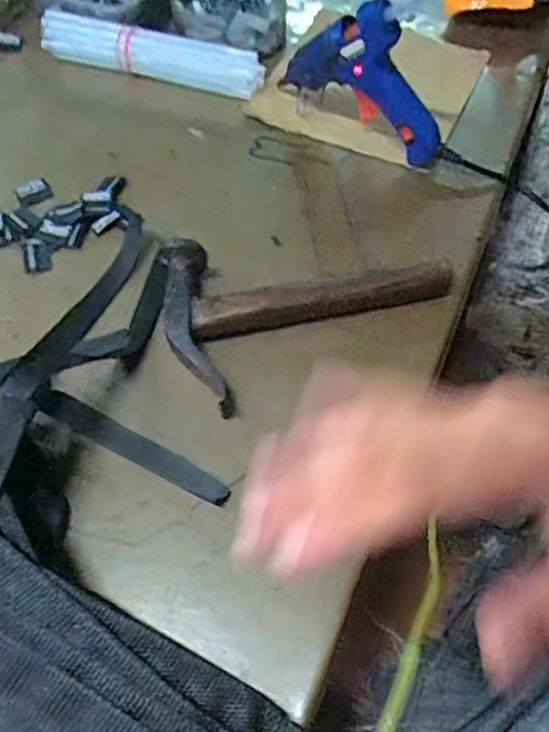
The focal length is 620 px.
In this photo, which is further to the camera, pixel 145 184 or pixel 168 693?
pixel 145 184

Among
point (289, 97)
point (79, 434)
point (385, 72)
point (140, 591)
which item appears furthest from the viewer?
point (289, 97)

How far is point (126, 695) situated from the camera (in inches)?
9.19

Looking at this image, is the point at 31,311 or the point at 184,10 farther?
the point at 184,10

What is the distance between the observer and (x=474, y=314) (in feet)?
2.175

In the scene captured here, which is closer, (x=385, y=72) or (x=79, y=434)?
(x=79, y=434)

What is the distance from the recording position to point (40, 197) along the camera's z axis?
0.493 m

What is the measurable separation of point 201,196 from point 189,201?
11mm

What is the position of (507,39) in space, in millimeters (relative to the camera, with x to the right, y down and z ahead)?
(199, -271, 561)

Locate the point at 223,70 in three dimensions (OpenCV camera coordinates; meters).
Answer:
(-0.040, -0.236, 0.550)

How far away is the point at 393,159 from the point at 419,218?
0.062 metres

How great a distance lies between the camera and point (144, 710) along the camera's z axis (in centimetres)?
23.1

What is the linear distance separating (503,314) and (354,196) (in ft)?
0.833

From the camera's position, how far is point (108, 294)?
0.427 meters

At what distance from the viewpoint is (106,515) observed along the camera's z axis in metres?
0.341

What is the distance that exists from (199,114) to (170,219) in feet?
0.383

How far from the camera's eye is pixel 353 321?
411 mm

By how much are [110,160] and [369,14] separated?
215 millimetres

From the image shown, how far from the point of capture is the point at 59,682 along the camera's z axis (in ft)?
0.774

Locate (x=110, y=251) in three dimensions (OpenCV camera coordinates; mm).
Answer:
(-112, -75, 448)

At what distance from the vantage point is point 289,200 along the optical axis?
47.7 cm

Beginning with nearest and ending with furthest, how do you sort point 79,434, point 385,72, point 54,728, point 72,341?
point 54,728, point 79,434, point 72,341, point 385,72

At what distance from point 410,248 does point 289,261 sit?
88 millimetres
